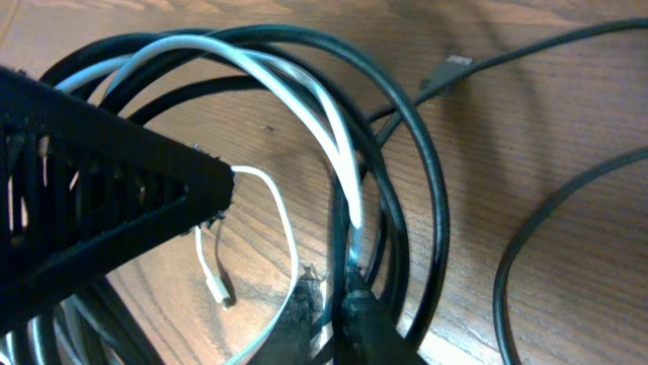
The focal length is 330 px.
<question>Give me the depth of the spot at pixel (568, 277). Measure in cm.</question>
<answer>The spot at pixel (568, 277) is at a depth of 13.8 cm.</answer>
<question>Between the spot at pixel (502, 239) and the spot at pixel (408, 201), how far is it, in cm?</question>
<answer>The Euclidean distance from the spot at pixel (408, 201) to the spot at pixel (502, 239) measures 4.8 cm.</answer>
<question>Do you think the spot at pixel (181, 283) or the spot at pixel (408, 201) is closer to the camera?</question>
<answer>From the camera's viewpoint, the closer of the spot at pixel (181, 283) and the spot at pixel (408, 201) is the spot at pixel (408, 201).</answer>
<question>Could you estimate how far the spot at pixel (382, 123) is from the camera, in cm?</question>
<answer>Along the camera's viewing axis, the spot at pixel (382, 123) is 19.4 cm out.</answer>
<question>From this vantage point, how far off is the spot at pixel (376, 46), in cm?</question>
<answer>Seen from the camera, the spot at pixel (376, 46) lies at a depth of 20.9 cm.</answer>
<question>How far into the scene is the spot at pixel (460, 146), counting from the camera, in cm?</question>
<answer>The picture puts the spot at pixel (460, 146) at a depth of 17.1 cm.</answer>
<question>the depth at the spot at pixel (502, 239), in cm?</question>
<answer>The camera is separated from the spot at pixel (502, 239) by 15.2 cm.</answer>
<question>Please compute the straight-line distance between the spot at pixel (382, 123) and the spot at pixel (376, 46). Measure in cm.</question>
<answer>The distance of the spot at pixel (382, 123) from the spot at pixel (376, 46) is about 5.4 cm.</answer>
